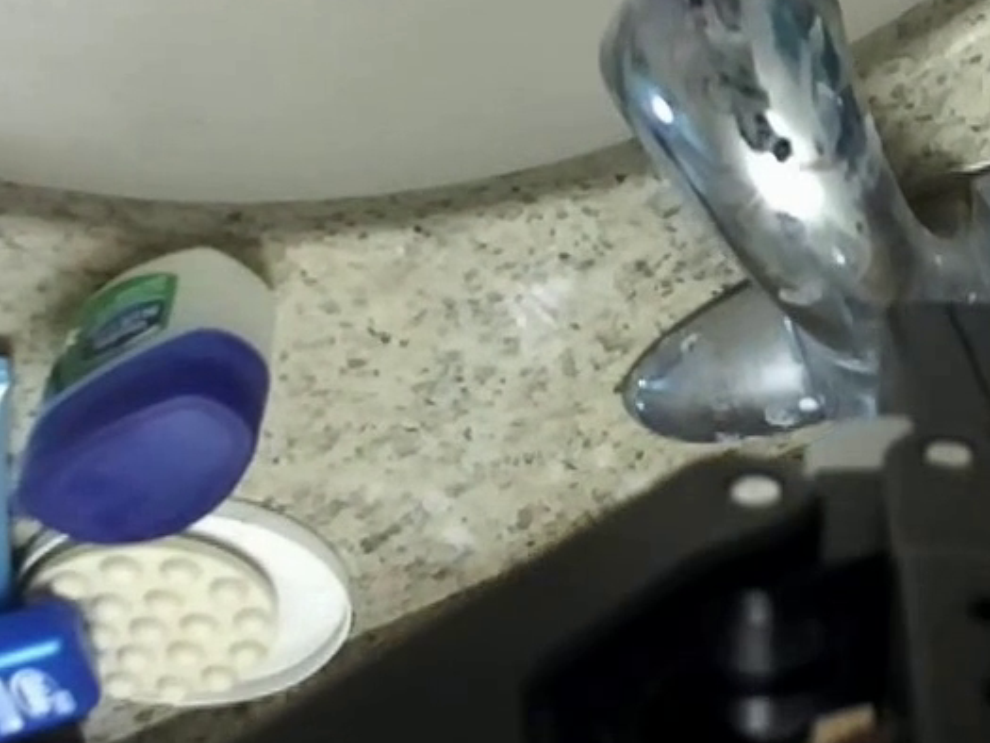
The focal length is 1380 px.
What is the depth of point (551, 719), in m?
0.10
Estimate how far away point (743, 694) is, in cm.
12.3
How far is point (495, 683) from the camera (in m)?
0.10
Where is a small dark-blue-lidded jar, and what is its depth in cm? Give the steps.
Location: (148, 391)
Edge pixels: (107, 544), (206, 249)
Apparent span = sqrt((206 - 107)^2 + (544 - 249)^2) = 311 px
True span: about 6.5 cm
Depth = focal length * true span / apparent span = 1380 * 6.5 / 311 = 28.8 cm
